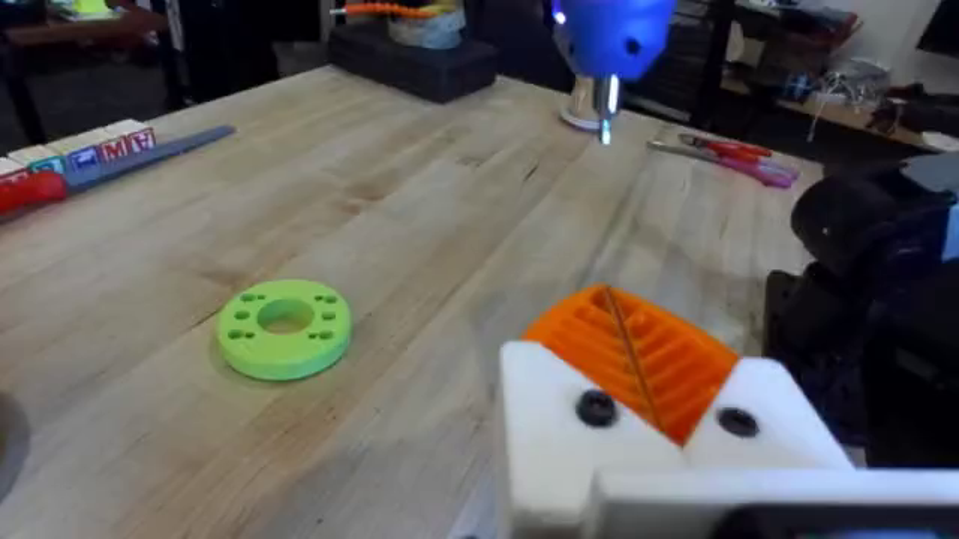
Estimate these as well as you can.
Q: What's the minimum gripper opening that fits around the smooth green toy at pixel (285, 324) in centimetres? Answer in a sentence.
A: A gripper closing on the smooth green toy at pixel (285, 324) needs an opening of about 8.6 cm.
